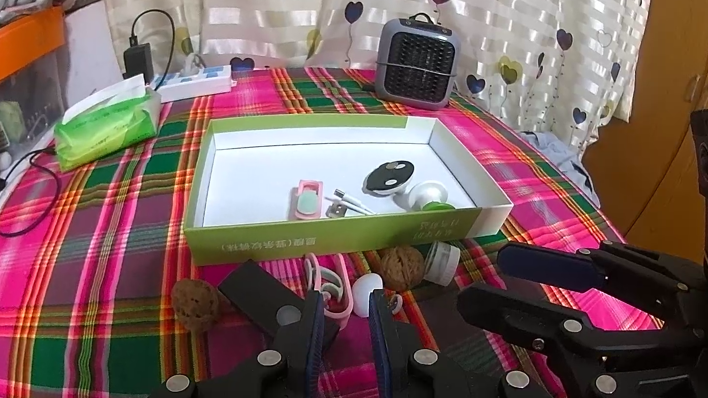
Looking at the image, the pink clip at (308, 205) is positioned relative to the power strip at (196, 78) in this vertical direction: down.
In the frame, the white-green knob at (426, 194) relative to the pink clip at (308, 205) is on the right.
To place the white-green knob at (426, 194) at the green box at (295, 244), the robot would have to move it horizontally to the left in the image.
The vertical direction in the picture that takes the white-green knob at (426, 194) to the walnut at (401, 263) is down.
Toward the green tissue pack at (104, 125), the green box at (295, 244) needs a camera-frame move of 239 mm to the left, 123 mm up and 59 mm forward.
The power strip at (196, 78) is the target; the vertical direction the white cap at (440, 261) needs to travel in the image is up.
